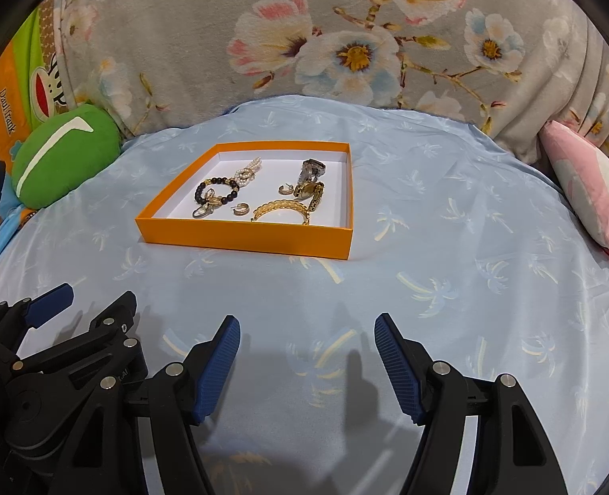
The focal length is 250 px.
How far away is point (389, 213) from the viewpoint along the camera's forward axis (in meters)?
0.250

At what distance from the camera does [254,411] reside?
4.37 inches

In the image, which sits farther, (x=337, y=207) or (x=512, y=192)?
(x=512, y=192)

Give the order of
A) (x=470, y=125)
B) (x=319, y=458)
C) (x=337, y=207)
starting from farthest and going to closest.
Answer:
(x=470, y=125) > (x=337, y=207) > (x=319, y=458)

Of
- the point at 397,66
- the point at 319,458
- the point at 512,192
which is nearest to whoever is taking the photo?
the point at 319,458

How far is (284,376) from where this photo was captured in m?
0.128

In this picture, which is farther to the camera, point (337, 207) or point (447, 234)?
point (337, 207)

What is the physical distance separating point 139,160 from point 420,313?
513 millimetres

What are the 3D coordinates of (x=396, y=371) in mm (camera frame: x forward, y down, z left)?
(79, 46, -34)

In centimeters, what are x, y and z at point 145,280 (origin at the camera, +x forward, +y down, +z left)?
(18.3, 2.7, 13.9)

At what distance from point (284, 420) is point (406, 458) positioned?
70mm

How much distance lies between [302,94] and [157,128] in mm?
373

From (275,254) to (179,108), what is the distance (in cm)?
50.9

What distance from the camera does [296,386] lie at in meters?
0.123

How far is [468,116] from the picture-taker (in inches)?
16.59

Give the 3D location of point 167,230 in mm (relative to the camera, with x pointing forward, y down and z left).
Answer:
(205, -17, 127)

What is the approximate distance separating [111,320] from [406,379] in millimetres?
136

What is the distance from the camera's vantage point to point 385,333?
9.6cm

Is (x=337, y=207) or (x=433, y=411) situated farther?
(x=337, y=207)

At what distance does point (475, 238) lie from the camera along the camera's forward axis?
0.217 m

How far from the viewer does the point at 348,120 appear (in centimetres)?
40.9

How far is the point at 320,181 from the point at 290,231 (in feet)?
0.451

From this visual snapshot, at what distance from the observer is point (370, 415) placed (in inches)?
4.23
